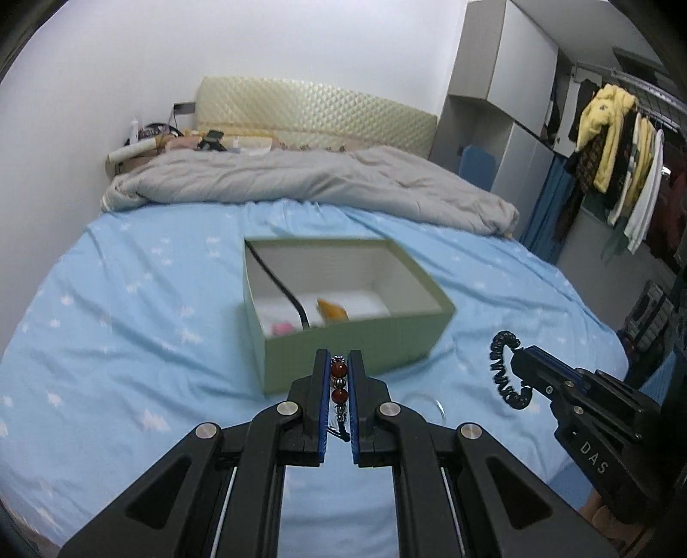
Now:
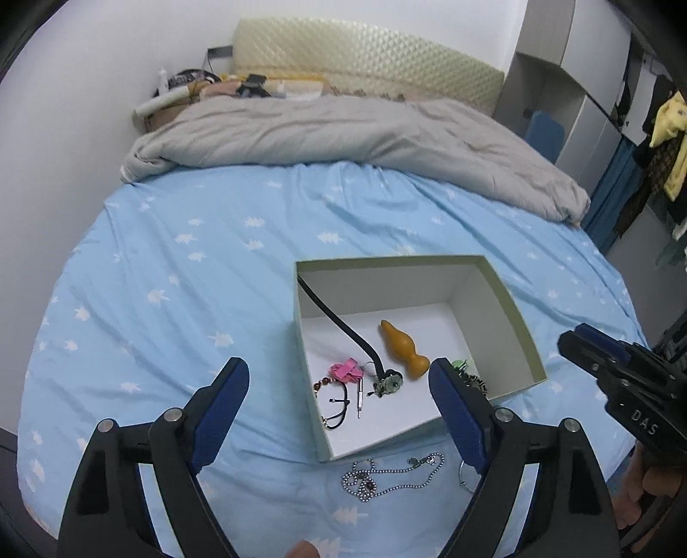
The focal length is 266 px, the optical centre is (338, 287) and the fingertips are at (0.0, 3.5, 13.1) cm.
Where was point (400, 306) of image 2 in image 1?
[332, 290]
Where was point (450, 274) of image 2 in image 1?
[369, 260]
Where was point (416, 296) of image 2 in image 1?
[343, 278]
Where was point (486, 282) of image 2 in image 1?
[399, 262]
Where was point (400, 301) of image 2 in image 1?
[332, 286]
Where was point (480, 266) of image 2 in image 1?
[391, 249]
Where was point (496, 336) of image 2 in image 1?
[411, 296]
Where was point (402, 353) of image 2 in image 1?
[336, 321]
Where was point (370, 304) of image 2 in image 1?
[306, 286]
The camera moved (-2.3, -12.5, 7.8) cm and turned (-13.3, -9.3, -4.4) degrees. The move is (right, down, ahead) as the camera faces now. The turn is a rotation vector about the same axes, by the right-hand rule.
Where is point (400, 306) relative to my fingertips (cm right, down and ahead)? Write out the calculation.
Same point in image 1: (332, 290)
Lens distortion: small
Without the rotation = (332, 290) rotated by (13.3, 9.3, 4.4) degrees = (378, 228)
Disparity in y = 228 − 306 = -78 px
Pixels from centre = 228 − 287 = -59 px
Depth = (focal length × move down − pixels from centre × move ahead) ÷ disparity = (266 × (-12.5) − (-59) × 7.8) ÷ (-78) = (-3325 − (-460.2)) ÷ (-78) = -2864.8 ÷ (-78) = 36.7 cm
Right of the camera ≈ 8.8 cm
Down from the camera ≈ 2.6 cm
From the fingertips = (right, down, depth) − fingertips = (8.8, 2.6, 36.7) − (0.0, 3.5, 13.1) = (8.8, -0.9, 23.6) cm
Would closing now pinch that exact spot? no
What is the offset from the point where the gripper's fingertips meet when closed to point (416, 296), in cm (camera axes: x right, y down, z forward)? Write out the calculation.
Same point in image 1: (343, 278)
Lens distortion: small
Without the rotation = (343, 278) rotated by (13.3, 9.3, 4.4) degrees = (391, 216)
Disparity in y = 216 − 296 = -80 px
Pixels from centre = 216 − 287 = -71 px
Depth = (focal length × move down − pixels from centre × move ahead) ÷ disparity = (266 × (-12.5) − (-71) × 7.8) ÷ (-80) = (-3325 − (-553.8)) ÷ (-80) = -2771.2 ÷ (-80) = 34.6 cm
Right of the camera ≈ 10.6 cm
Down from the camera ≈ 1.1 cm
From the fingertips = (right, down, depth) − fingertips = (10.6, 1.1, 34.6) − (0.0, 3.5, 13.1) = (10.6, -2.4, 21.5) cm
Would closing now pinch that exact spot? no
